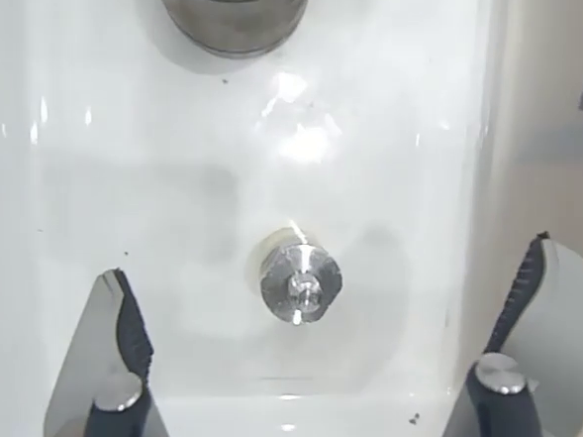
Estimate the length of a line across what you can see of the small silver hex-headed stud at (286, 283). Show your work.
Physical span ≈ 2.5 cm
Edge pixels: (265, 305), (323, 247)
Span in the image = sqrt((323 - 265)^2 + (305 - 247)^2) = 82 px
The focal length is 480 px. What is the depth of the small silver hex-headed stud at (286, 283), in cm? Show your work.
Distance = focal length * physical span / span in the image = 480 * 2.5 / 82 = 14.6 cm
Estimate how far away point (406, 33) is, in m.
0.176
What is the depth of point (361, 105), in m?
0.179
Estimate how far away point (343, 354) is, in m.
0.196
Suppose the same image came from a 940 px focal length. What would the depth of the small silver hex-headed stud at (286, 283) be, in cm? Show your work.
Distance = focal length * physical span / span in the image = 940 * 2.5 / 82 = 28.7 cm
